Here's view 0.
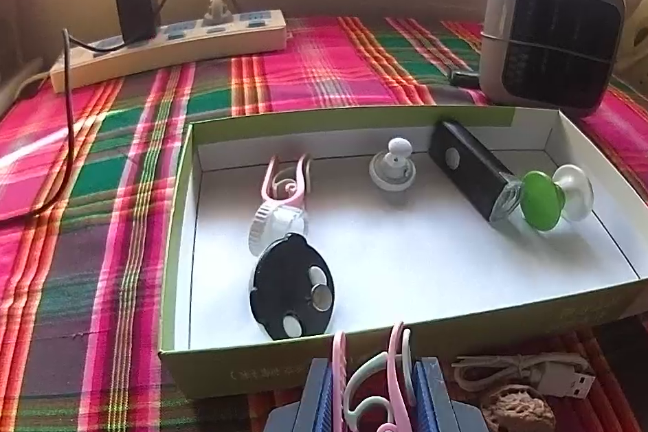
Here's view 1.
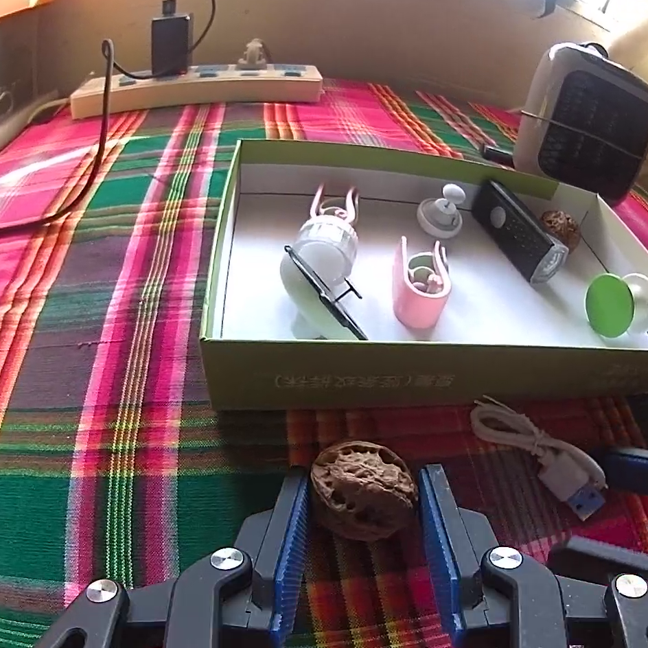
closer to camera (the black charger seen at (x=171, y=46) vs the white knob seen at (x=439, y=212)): The white knob.
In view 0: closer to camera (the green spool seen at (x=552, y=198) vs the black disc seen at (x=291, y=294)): The black disc.
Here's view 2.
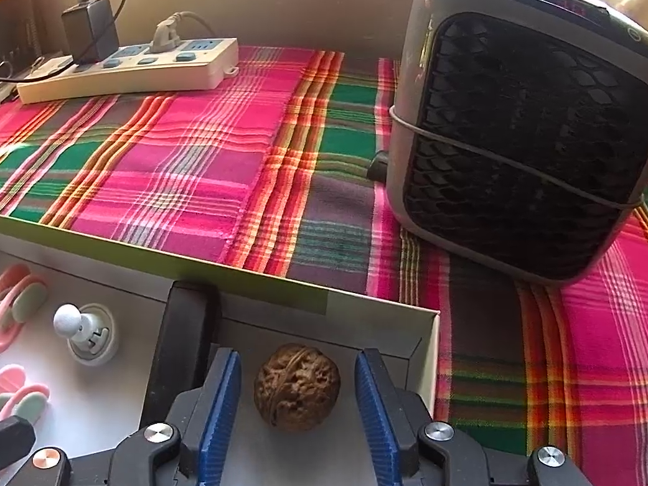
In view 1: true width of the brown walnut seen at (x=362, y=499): 3 centimetres.
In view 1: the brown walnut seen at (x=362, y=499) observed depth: 10 centimetres.
